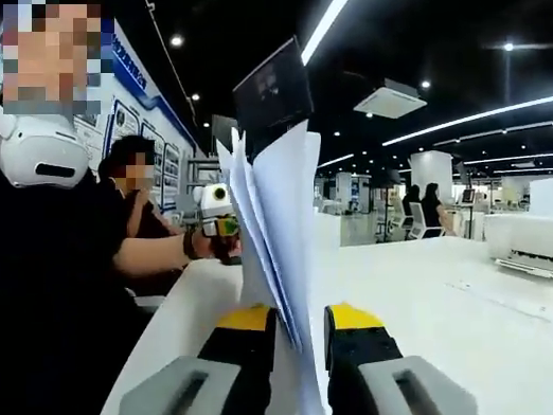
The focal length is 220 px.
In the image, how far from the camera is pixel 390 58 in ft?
7.30

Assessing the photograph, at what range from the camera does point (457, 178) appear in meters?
4.74

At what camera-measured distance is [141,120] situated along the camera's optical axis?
2.30 m

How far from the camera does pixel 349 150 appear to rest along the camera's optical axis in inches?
201.17

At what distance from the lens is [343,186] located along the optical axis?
16.632 feet

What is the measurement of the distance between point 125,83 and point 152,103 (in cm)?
86.3

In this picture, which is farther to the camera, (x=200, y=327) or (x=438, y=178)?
(x=438, y=178)

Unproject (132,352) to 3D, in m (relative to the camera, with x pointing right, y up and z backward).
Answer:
(-0.179, -0.172, -0.185)

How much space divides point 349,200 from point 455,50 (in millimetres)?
3958

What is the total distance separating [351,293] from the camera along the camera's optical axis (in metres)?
0.40

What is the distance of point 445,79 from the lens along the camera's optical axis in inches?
88.24

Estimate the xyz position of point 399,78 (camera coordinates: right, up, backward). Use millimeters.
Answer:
(1837, 1995, -2616)

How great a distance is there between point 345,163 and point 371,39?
336.6 cm

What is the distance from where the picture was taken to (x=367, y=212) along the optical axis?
4934mm

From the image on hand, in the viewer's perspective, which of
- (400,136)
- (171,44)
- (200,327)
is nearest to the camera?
(200,327)

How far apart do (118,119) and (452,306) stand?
103.82 inches

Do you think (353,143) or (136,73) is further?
(353,143)

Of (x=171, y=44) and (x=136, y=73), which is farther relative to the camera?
(x=171, y=44)

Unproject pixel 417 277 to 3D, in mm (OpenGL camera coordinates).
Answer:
(329, -169, -430)

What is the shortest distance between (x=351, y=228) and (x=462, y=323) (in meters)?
5.04

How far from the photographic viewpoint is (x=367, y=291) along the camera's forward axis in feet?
1.30

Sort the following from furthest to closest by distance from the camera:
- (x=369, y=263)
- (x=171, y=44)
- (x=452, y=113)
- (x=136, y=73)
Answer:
(x=452, y=113) → (x=171, y=44) → (x=136, y=73) → (x=369, y=263)

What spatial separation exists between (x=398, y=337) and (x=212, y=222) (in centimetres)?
34.1
